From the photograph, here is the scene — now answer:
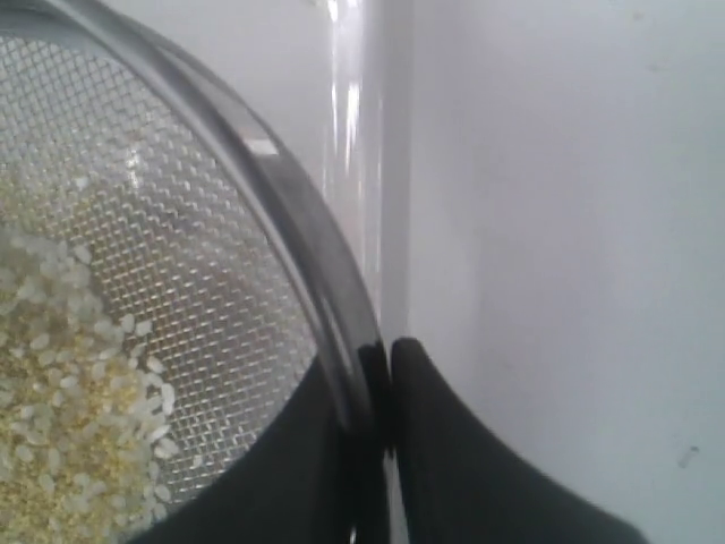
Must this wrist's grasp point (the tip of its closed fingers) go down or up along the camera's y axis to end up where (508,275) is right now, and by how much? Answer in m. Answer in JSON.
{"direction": "up", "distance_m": 0.024}

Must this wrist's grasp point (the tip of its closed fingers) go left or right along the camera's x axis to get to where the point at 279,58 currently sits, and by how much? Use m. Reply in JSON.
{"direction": "left", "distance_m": 0.026}

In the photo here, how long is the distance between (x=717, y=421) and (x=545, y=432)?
0.049 meters

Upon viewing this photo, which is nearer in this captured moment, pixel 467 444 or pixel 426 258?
pixel 467 444

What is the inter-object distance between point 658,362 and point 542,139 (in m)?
0.074

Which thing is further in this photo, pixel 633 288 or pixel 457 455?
pixel 633 288

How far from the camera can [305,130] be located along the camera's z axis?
178 mm

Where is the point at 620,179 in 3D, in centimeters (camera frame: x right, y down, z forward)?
(7.6, -2.0, 16.6)

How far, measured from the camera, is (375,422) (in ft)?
0.303

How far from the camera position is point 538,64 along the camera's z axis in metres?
0.168

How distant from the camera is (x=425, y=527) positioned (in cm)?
6.6

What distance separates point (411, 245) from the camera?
0.580 ft

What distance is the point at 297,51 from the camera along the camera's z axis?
177mm

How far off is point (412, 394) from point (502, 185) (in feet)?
0.310

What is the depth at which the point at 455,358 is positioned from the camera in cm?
17.6

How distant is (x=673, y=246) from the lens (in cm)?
16.4

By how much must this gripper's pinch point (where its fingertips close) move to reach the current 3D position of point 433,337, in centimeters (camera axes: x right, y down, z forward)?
(2.3, -0.4, 5.7)

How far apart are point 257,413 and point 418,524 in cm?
8.8

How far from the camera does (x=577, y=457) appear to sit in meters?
0.172

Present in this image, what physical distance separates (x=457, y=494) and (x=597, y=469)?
0.406ft

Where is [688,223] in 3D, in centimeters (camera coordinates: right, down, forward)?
(9.5, -0.7, 16.3)

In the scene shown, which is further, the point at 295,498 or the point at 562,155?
the point at 562,155

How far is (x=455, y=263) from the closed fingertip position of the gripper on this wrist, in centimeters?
6.8

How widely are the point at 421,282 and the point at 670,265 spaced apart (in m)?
0.072

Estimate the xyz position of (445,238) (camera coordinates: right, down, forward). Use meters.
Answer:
(0.027, -0.003, 0.175)
